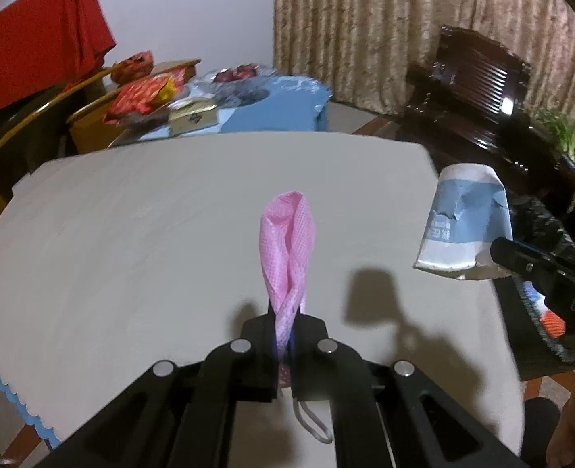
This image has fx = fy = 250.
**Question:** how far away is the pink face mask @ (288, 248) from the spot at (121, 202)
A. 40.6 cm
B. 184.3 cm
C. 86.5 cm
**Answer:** A. 40.6 cm

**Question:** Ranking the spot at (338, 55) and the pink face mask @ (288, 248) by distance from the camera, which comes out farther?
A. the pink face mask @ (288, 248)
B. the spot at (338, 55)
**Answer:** B. the spot at (338, 55)

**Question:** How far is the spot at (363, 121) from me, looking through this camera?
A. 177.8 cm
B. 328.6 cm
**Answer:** A. 177.8 cm

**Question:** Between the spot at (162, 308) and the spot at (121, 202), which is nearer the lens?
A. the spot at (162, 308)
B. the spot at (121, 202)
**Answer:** A. the spot at (162, 308)

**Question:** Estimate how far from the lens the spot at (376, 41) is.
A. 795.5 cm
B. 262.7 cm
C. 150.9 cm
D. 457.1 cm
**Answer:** C. 150.9 cm

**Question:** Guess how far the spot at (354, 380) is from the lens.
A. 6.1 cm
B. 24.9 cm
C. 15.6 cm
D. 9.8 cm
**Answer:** A. 6.1 cm

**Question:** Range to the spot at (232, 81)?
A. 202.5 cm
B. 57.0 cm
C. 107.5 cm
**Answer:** B. 57.0 cm

